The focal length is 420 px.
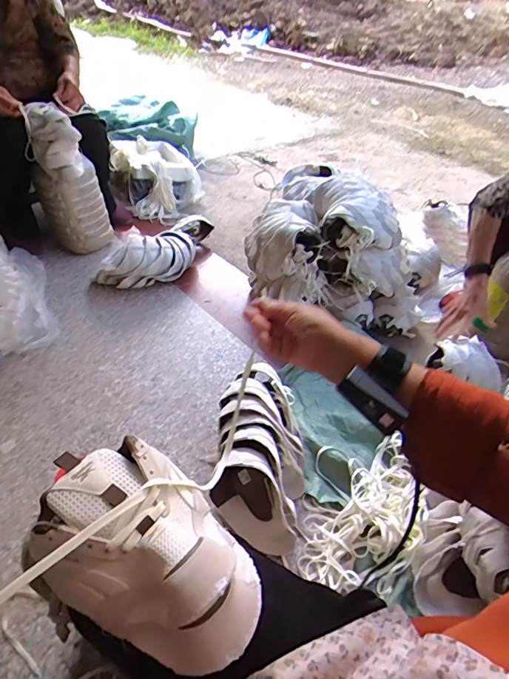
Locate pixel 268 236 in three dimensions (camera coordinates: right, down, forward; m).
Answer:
(0.041, -0.292, 1.186)

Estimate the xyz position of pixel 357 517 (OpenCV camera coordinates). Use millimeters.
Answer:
(199, 344, 811)

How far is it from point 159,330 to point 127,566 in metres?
0.93

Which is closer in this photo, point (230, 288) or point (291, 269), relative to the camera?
point (291, 269)

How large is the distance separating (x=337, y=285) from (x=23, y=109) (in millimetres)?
1061

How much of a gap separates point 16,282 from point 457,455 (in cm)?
119.3

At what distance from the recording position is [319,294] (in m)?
1.26

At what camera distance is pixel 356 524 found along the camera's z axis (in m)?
0.80

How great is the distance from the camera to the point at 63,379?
109.6 cm

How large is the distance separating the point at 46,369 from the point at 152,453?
827 mm

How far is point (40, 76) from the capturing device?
1416mm

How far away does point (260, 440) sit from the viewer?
0.83 metres

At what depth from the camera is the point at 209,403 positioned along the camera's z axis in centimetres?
106.2

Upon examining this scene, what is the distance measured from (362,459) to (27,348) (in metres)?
0.94

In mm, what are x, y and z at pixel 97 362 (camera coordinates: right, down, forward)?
(-428, 63, 1141)

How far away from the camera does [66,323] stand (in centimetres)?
125.3

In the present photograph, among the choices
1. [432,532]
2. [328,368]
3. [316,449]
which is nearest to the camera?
[328,368]

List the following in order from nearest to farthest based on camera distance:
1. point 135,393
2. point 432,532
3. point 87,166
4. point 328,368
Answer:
point 328,368, point 432,532, point 135,393, point 87,166

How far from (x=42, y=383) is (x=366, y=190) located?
1.05 metres

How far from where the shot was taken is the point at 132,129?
1.96m

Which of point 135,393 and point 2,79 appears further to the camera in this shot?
point 2,79

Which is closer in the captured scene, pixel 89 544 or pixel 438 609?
pixel 89 544

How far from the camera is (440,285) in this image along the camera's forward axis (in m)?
1.60
